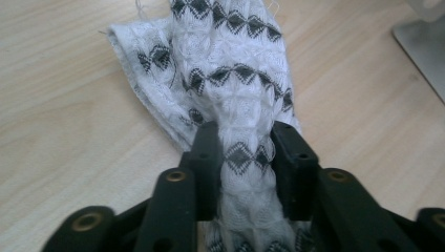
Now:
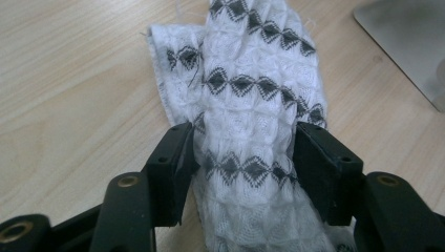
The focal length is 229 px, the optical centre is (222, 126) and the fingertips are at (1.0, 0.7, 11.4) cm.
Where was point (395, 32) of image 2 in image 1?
[432, 54]
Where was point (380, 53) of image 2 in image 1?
[416, 72]
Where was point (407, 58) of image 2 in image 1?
[441, 80]
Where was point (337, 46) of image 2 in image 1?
[376, 61]
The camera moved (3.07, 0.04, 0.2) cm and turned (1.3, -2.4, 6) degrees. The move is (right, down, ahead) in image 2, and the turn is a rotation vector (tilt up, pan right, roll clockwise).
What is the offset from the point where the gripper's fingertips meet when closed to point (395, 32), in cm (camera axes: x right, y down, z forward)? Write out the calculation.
Same point in image 1: (432, 54)
Lens distortion: small
With the camera's turn undone = (432, 54) rotated by (-1.3, 2.4, -6) degrees = (440, 34)
Parallax in x = 440 - 395 = 45 px
Pixels from centre = 440 - 222 = 218 px
Depth = (focal length * move right - pixels from centre * move ahead) / parallax = (229 * 3.07 - 218 * 0.2) / 45 = (703.03 - 43.6) / 45 = 659.43 / 45 = 14.7 cm
Right of the camera = (x - centre x) * depth / focal length = (395 - 222) * 14.7 / 229 = 11.1 cm
Down from the camera = (y - centre y) * depth / focal length = (32 - 126) * 14.7 / 229 = -6.0 cm
Offset = (right, down, depth) - fingertips = (11.1, -6.0, 14.7) - (1.0, 0.7, 11.4) = (10.1, -6.7, 3.3) cm
Between the fingers? no
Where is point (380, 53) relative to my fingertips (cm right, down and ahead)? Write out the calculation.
Same point in image 1: (416, 72)
Lens distortion: small
With the camera's turn undone = (416, 72) rotated by (-1.3, 2.4, -6) degrees = (425, 55)
Parallax in x = 425 - 380 = 45 px
Pixels from centre = 425 - 222 = 203 px
Depth = (focal length * move right - pixels from centre * move ahead) / parallax = (229 * 3.07 - 203 * 0.2) / 45 = (703.03 - 40.6) / 45 = 662.43 / 45 = 14.7 cm
Right of the camera: about 10.3 cm
Down from the camera: about -4.8 cm
Offset = (right, down, depth) - fingertips = (10.3, -4.8, 14.7) - (1.0, 0.7, 11.4) = (9.3, -5.5, 3.3) cm
Between the fingers? no
